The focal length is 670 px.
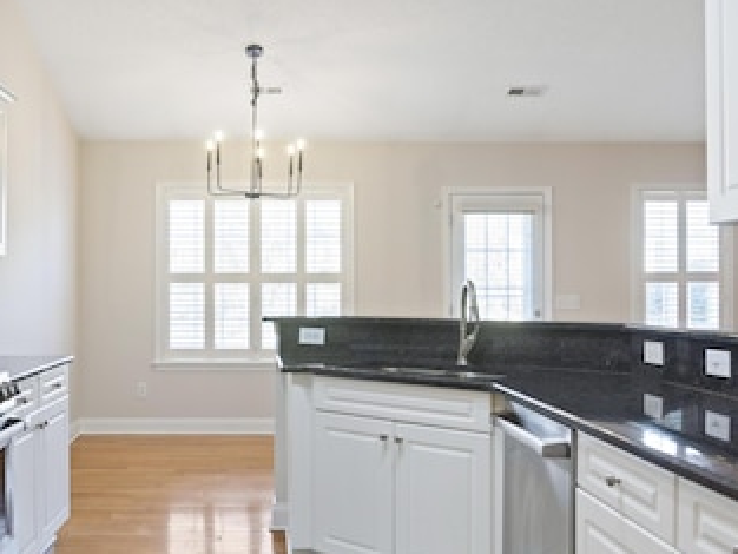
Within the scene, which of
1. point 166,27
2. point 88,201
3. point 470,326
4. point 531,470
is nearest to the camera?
point 531,470

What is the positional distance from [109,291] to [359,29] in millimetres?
3105

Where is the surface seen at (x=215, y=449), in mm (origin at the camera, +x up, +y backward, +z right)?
(-1403, -5310, -1265)

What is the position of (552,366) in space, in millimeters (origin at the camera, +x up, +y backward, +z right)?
(-397, -3078, 781)

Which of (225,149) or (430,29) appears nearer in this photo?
(430,29)

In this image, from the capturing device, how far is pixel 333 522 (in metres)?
2.94

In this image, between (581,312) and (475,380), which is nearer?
(475,380)

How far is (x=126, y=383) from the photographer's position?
5.77 metres

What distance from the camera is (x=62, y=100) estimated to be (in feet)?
16.9

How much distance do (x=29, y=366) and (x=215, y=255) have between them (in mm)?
3283

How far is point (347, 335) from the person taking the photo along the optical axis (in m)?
3.48

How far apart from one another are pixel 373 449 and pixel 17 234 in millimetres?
2801

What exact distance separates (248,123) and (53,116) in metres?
1.65

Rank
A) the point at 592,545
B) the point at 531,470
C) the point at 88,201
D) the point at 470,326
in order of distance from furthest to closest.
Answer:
the point at 88,201 → the point at 470,326 → the point at 531,470 → the point at 592,545

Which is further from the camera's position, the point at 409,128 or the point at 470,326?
the point at 409,128

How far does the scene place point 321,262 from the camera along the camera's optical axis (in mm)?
6168

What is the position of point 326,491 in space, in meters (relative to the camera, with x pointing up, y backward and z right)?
(-0.96, -2.97, -0.20)

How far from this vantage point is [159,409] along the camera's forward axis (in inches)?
229

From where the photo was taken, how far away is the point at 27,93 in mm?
4327

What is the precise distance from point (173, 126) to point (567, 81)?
3.22 m

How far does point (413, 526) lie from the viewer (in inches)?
106

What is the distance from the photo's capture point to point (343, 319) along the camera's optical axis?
11.5ft

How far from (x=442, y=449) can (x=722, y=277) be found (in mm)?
5044
